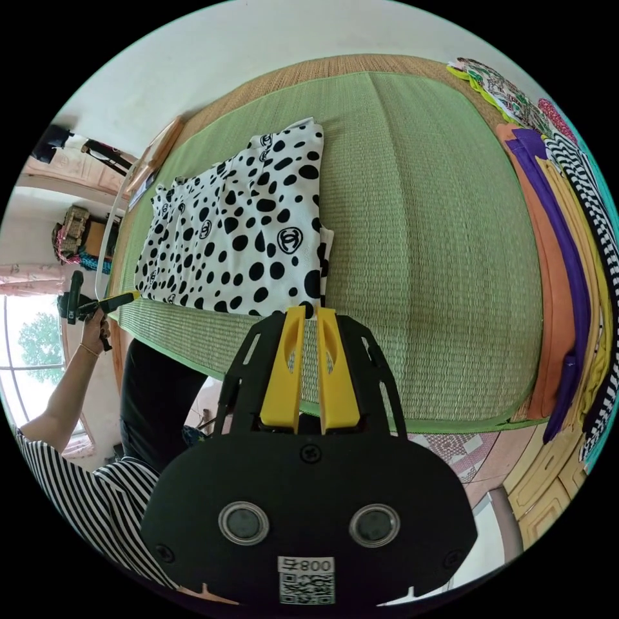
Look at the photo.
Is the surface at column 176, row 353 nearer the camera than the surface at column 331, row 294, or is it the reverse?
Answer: the surface at column 331, row 294
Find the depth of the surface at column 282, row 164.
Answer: 221 mm
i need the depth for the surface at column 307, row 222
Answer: 201 mm
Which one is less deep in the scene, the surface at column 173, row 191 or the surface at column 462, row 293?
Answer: the surface at column 462, row 293
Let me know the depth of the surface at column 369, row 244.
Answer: 194 mm
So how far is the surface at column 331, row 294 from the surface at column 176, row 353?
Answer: 338 mm
